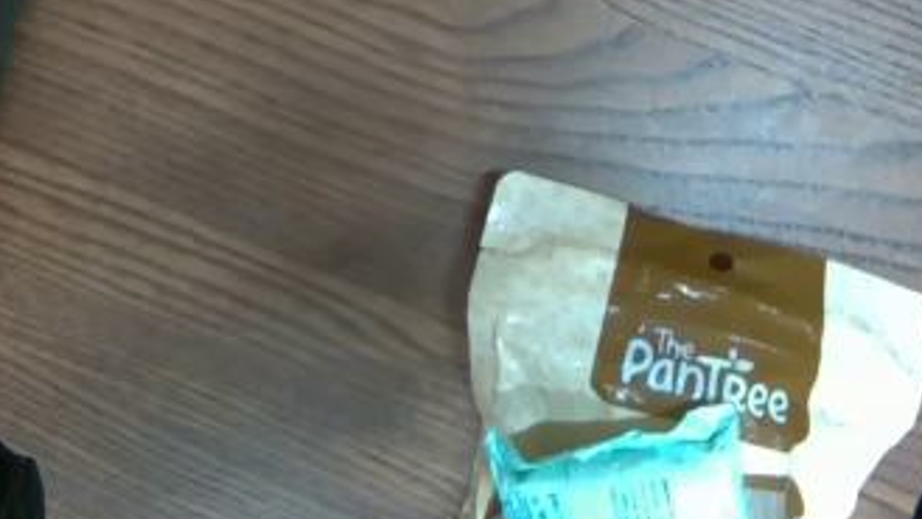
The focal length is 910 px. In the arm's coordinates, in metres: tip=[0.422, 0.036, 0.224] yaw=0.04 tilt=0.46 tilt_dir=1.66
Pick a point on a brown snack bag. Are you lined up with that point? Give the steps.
Brown snack bag: at (716, 352)
Going straight down, the gripper lands at: (478, 274)
Offset right in the image ~ 0.074 m
Offset up in the image ~ -0.022 m
Image right, in the arm's axes = (cos(yaw), sin(yaw)) = (cos(0.04), sin(0.04)) = (0.999, 0.040)
Image up, in the arm's axes = (-sin(yaw), cos(yaw)) = (-0.040, 0.999)
Move = offset right * image right + offset up * image up = 0.074 * (0.999, 0.040) + (-0.022) * (-0.040, 0.999) = (0.075, -0.019) m
Target = tip + move = (0.422, 0.036) + (0.075, -0.019) = (0.497, 0.017) m
Distance to move = sqrt(0.075**2 + (-0.019)**2) = 0.077 m
Lined up (within 0.02 m)? 0.077 >= 0.02, so no
